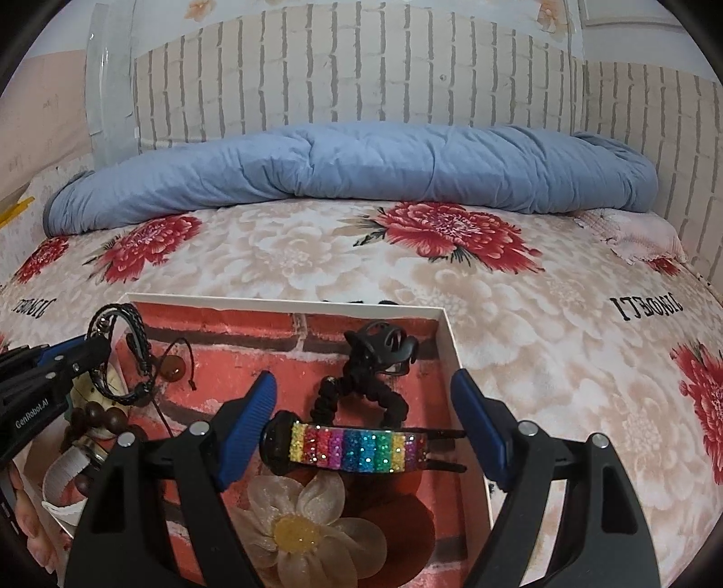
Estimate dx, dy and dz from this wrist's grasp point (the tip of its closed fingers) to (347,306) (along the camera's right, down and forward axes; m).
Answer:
(-0.013, -0.029, 0.096)

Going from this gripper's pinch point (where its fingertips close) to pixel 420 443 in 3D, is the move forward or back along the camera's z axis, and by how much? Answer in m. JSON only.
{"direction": "back", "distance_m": 0.036}

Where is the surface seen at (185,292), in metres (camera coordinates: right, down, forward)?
(-0.212, -0.005, 0.285)

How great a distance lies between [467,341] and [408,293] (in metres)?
0.080

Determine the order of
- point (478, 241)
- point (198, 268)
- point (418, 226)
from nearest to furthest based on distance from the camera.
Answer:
1. point (198, 268)
2. point (478, 241)
3. point (418, 226)

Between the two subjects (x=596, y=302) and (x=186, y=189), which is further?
(x=186, y=189)

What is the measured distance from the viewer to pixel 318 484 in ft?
0.309

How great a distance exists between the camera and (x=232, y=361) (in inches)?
8.20

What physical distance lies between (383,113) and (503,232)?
636 millimetres

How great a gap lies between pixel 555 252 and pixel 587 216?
286mm

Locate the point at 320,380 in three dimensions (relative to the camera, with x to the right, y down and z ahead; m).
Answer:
(-0.031, 0.062, 0.199)

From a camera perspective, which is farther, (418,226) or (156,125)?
(156,125)

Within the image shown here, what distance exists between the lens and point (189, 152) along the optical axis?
0.517 meters

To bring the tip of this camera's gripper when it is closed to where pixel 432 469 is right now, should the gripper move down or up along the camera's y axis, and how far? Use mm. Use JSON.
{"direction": "down", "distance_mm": 70}

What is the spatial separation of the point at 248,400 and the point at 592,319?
1.152 feet

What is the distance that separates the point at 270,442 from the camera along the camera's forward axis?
9.5 centimetres

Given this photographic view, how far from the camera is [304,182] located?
501 mm

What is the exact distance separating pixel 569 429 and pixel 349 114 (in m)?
0.968

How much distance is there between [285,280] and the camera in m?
0.301

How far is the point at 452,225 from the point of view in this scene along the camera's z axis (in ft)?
1.441

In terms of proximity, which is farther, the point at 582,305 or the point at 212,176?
the point at 212,176

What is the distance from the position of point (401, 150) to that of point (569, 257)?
379mm

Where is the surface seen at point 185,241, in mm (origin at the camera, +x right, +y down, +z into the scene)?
(-301, -95, 400)

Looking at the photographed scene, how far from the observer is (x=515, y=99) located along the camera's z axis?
71.7cm

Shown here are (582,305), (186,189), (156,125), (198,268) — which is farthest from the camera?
(156,125)

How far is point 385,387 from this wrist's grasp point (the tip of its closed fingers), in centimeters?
4.2

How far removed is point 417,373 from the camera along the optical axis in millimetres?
206
